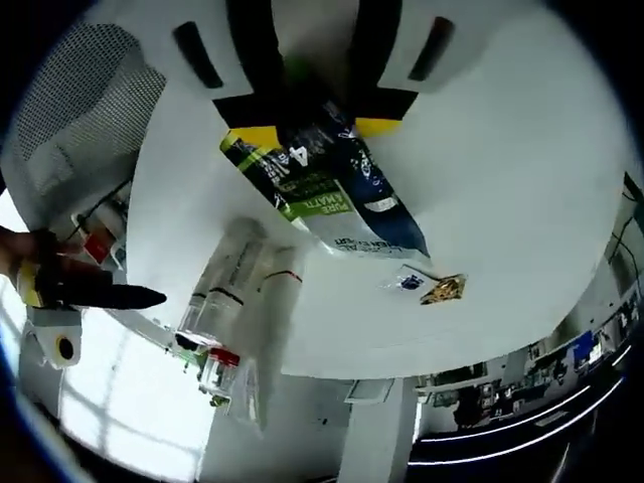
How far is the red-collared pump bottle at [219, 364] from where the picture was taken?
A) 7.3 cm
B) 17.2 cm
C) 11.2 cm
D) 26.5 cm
B
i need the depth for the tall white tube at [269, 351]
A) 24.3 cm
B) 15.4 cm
B
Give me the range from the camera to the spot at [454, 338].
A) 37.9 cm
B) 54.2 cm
A
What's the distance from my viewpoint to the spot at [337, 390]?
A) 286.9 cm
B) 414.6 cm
A
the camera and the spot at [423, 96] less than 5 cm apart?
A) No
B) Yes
A
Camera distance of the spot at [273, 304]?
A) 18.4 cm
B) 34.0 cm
A
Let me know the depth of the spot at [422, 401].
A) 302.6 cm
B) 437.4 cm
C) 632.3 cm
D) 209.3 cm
A
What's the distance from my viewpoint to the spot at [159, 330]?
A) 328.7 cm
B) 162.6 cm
B
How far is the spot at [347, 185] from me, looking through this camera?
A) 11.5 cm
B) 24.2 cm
A
